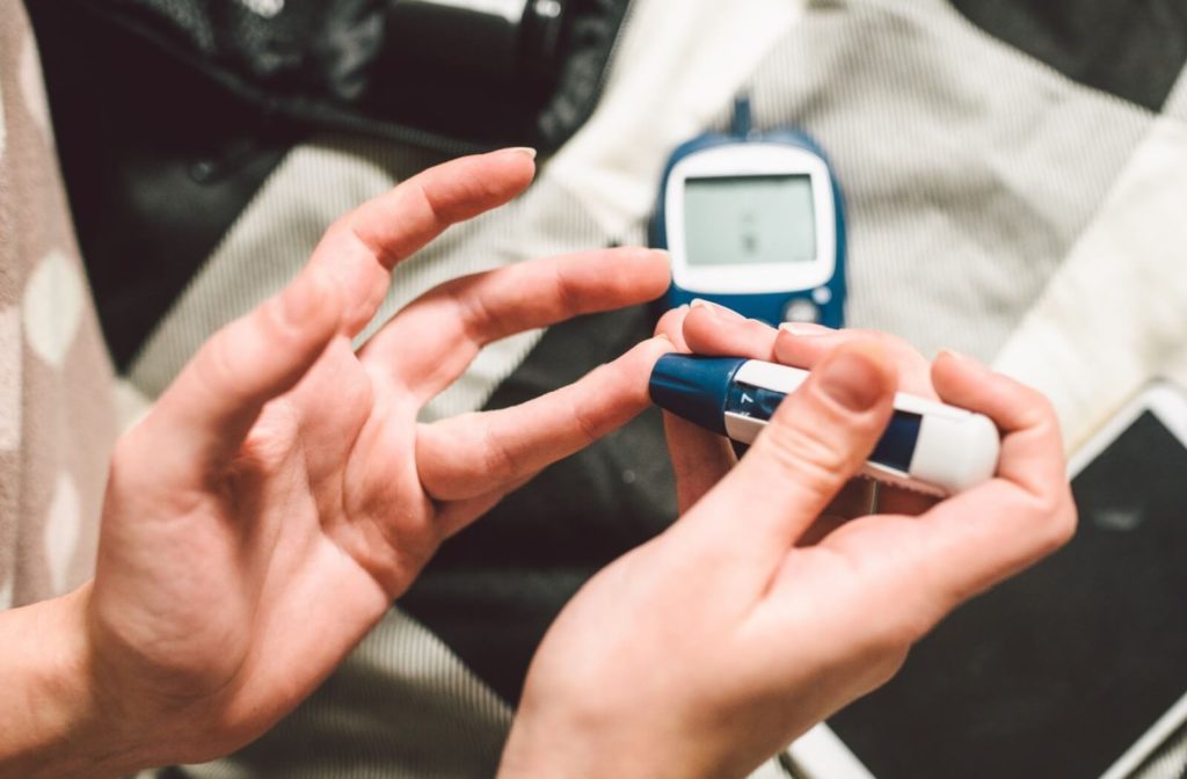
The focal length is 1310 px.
What depth does the camera see the digital screen at <749, 220> at? Round it.
About 45 centimeters.
Along the viewing direction, how far away is the blue and white glucose meter at <754, 226>? Round it.
About 44 centimeters.
how long the digital screen at <749, 220> is? Round it.
About 4 centimeters.
